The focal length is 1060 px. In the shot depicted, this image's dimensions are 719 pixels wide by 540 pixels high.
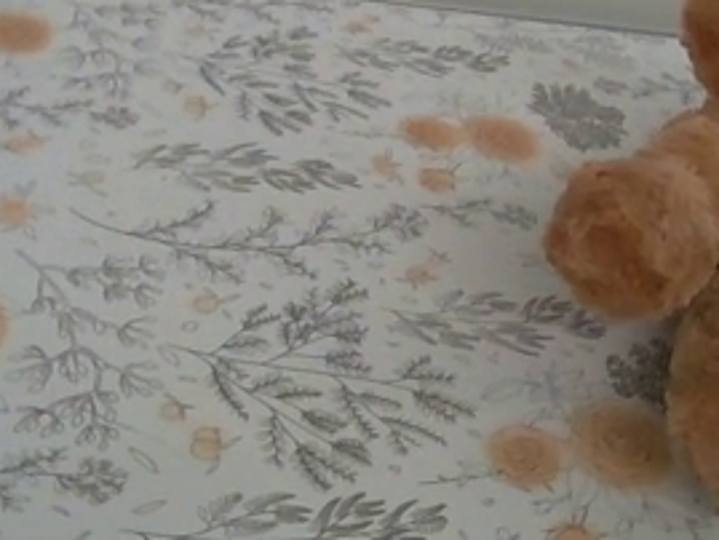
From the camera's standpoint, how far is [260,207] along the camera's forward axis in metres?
0.48

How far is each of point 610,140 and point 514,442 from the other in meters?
0.23

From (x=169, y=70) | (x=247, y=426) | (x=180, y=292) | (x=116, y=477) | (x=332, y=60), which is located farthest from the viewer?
(x=332, y=60)

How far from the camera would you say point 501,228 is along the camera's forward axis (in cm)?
50.8

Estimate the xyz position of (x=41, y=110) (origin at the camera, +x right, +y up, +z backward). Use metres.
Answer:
(-0.153, 0.077, -0.504)

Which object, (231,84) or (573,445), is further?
(231,84)

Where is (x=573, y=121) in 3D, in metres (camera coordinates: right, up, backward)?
(0.121, 0.084, -0.587)

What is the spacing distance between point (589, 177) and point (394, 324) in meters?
0.11

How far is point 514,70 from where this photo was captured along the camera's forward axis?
613 mm

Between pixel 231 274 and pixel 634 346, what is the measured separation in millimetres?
179

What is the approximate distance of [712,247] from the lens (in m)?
0.38

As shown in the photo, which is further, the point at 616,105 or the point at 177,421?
the point at 616,105

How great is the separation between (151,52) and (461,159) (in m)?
0.17

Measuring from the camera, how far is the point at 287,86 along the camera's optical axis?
556 millimetres

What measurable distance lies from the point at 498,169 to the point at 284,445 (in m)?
0.21

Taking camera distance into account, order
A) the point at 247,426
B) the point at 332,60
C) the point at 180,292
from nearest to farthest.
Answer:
1. the point at 247,426
2. the point at 180,292
3. the point at 332,60

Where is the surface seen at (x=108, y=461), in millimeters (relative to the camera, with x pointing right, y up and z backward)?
(-87, -65, -376)

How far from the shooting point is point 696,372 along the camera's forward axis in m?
0.40

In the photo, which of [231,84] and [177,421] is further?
[231,84]

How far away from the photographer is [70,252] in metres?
0.44

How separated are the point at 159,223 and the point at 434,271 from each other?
0.12m

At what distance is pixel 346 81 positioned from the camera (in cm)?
57.1

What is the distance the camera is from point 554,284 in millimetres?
487
